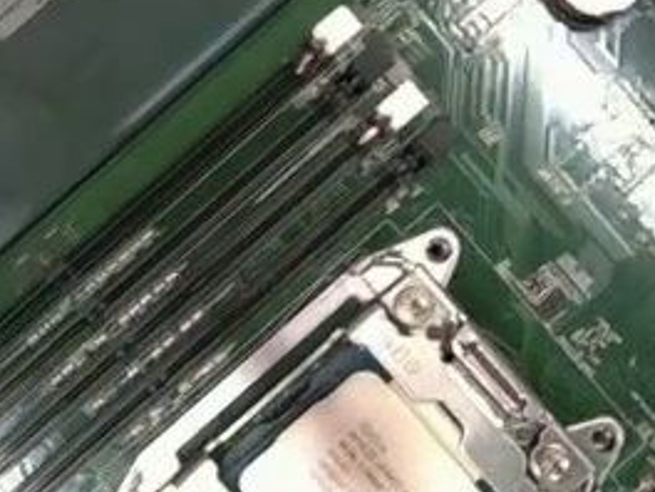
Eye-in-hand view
<question>Next, the distance between point (370, 11) and the cpu cover at (502, 383). [inches]</question>
<answer>3.4 inches</answer>
<question>Of the two, point (110, 80) and the cpu cover at (502, 383), which one is farther back?</question>
<answer>the cpu cover at (502, 383)</answer>
<question>I want to know how far point (110, 80) is from point (239, 388). [inches]</question>
<answer>3.1 inches</answer>
